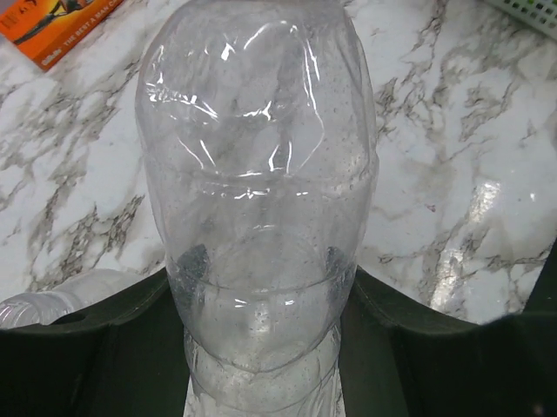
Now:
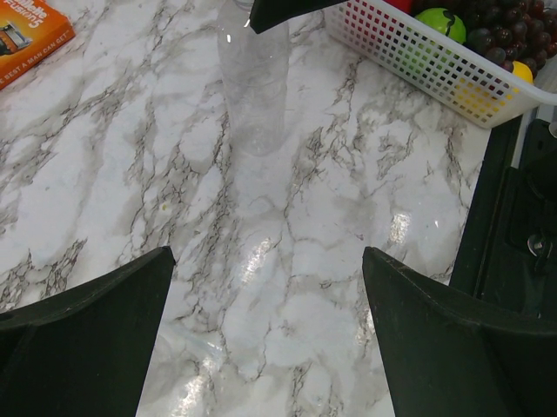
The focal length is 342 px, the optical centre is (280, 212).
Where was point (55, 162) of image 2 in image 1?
[118, 118]
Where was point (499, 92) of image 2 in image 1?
out of view
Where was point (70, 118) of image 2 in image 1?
[133, 73]
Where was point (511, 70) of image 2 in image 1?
out of view
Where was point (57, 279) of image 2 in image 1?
[117, 232]
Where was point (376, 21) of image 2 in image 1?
out of view
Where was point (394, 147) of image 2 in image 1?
[486, 101]
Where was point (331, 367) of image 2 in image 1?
hidden
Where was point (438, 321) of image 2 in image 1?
on the gripper
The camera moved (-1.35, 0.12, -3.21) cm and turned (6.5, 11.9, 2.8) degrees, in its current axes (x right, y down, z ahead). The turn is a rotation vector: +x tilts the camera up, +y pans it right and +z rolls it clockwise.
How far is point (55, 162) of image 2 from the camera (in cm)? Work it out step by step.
In image 1: (118, 118)
Lens distortion: small
With the camera's turn undone = (118, 118) rotated by (-6.5, -11.9, -2.8) degrees = (22, 160)
Parallax in x = 22 - 55 = -33 px
Pixels from centre = 22 - 280 = -258 px
Depth = (focal length · move right - pixels from centre · move ahead) / parallax = (342 · (-1.35) - (-258) · (-3.21)) / (-33) = (-461.7 - 828.18) / (-33) = -1289.88 / (-33) = 39.1 cm
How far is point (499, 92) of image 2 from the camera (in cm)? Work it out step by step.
In image 1: out of view, so can't triangulate
Estimated depth ≈ 38.6 cm
